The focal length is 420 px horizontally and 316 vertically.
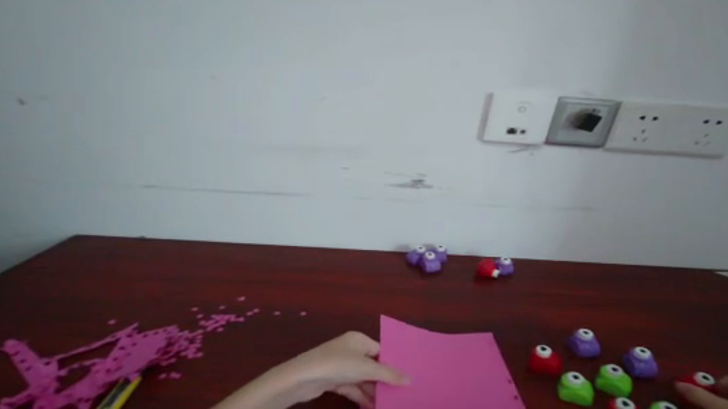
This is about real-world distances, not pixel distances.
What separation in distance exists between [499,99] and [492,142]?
0.077m

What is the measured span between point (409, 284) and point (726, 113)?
53.3 centimetres

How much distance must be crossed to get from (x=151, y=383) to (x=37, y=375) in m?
0.118

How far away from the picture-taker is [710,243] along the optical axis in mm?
613

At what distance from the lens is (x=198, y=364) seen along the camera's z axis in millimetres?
473

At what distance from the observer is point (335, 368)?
1.173 feet

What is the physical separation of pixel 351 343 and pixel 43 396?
0.295 m

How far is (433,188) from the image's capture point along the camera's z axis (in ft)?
2.080

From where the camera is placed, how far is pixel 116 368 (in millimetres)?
456

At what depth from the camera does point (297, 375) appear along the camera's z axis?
343 mm

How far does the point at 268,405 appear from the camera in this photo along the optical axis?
33.1 centimetres

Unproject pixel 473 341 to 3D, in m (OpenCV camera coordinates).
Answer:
(0.128, 0.205, 0.468)

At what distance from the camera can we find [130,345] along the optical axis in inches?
19.29

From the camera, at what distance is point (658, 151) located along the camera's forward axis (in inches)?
22.02

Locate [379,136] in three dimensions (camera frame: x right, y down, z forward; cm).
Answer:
(2.8, -13.4, 61.9)

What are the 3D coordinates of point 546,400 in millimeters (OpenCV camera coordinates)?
(183, 254, 398)
